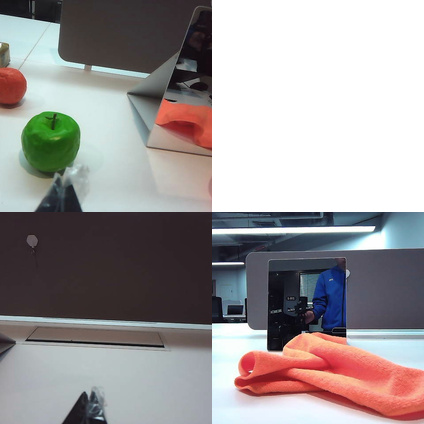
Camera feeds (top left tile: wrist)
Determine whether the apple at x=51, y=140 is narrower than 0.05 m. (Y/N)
N.
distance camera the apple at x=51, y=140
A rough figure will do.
Around 10 in.
